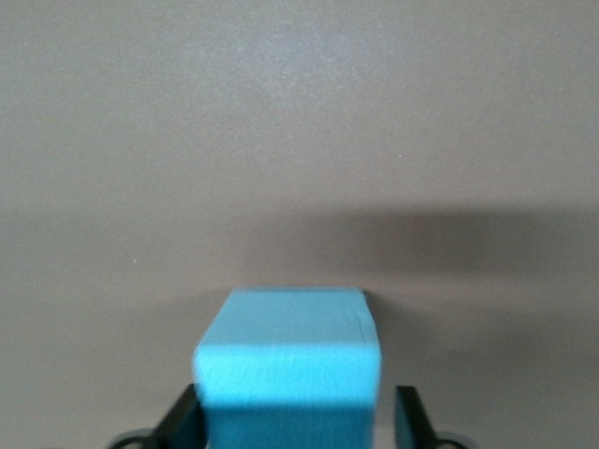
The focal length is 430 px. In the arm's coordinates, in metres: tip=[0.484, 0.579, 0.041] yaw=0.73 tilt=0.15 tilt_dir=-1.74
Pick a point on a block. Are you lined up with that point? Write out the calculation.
Block: at (287, 360)
Where the gripper would land: (305, 404)
Offset right in the image ≈ -0.004 m
Offset up in the image ≈ 0.026 m
Image right, in the arm's axes = (cos(yaw), sin(yaw)) = (cos(0.73), sin(0.73)) = (0.745, 0.667)
Image up, in the arm's axes = (-sin(yaw), cos(yaw)) = (-0.667, 0.745)
Move = offset right × image right + offset up × image up = -0.004 × (0.745, 0.667) + 0.026 × (-0.667, 0.745) = (-0.020, 0.017) m
Goal = tip + move = (0.484, 0.579) + (-0.020, 0.017) = (0.464, 0.596) m
Length of the move = √((-0.020)² + 0.017²) = 0.026 m
Lined up (within 0.02 m)? 0.026 ≥ 0.02, so no
